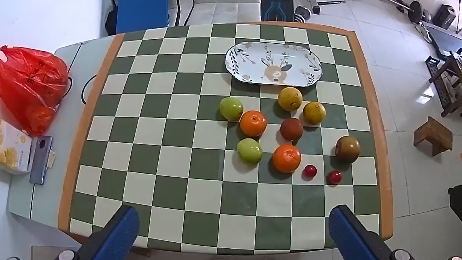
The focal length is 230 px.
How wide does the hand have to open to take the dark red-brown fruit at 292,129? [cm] ~5.5 cm
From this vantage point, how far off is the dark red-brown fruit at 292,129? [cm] ~51.4 cm
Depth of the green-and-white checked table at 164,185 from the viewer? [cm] ~51.4 cm
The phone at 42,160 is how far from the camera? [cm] ~52.9 cm
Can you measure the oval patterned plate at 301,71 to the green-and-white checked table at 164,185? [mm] ~479 mm
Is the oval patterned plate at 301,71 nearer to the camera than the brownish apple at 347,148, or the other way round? The brownish apple
